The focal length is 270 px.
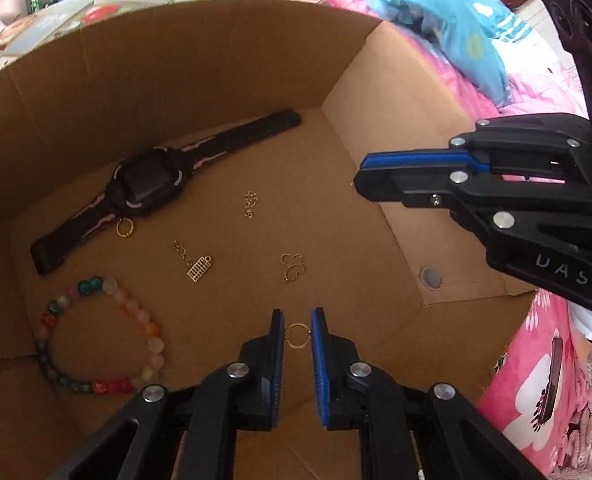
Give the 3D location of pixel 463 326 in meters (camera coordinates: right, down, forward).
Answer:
(0.107, 0.054, 0.142)

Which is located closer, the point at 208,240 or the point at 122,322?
the point at 122,322

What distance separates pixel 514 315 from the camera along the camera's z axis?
0.116m

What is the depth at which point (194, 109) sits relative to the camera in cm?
15.0

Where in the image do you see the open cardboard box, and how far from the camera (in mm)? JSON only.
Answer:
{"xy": [214, 62], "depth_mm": 121}

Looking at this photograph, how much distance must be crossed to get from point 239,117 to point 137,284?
13.5 centimetres

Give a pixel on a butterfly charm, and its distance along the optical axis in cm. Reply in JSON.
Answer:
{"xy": [292, 266], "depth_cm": 17.4}

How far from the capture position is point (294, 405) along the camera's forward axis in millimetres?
150

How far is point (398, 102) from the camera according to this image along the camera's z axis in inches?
6.19

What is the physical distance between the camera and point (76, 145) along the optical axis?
0.111 meters

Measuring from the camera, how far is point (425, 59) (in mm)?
126

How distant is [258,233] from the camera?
6.80 inches

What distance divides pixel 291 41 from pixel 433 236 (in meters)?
0.162

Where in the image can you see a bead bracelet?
(99, 336)

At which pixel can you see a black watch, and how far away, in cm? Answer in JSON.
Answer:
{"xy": [148, 185], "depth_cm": 14.2}

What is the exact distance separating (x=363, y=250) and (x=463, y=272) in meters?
0.077

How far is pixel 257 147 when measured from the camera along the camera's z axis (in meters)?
0.191

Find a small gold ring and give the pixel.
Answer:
(295, 334)

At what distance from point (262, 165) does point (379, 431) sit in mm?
175

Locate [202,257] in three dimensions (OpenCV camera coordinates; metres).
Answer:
(-0.055, 0.010, 0.155)

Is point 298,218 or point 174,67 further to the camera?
point 298,218

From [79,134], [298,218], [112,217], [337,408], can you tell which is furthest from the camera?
[298,218]
